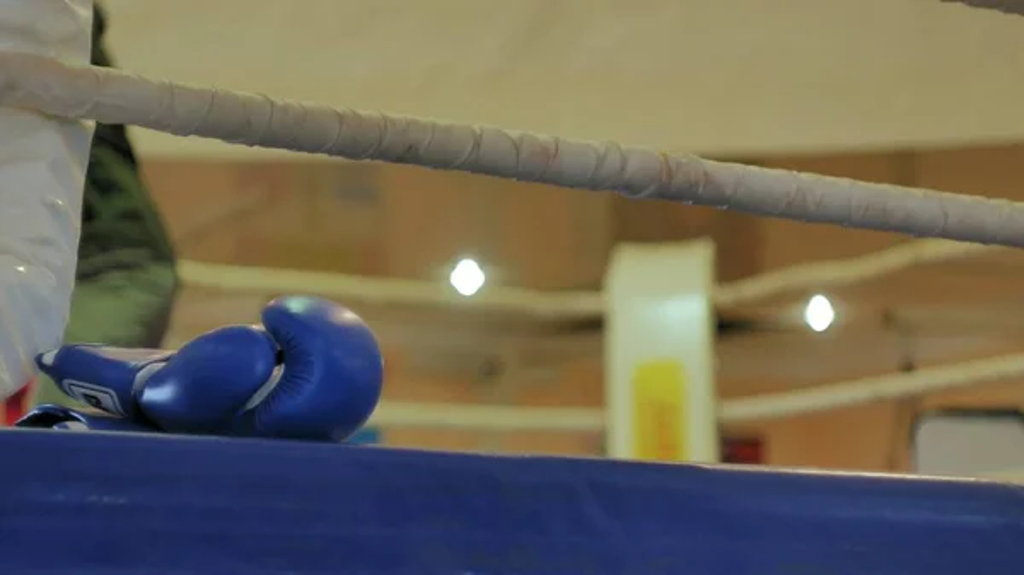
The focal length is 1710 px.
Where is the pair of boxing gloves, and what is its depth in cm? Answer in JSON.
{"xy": [229, 379], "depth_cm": 142.2}
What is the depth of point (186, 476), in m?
1.37
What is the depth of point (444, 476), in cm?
141.2
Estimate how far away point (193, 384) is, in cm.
142.3
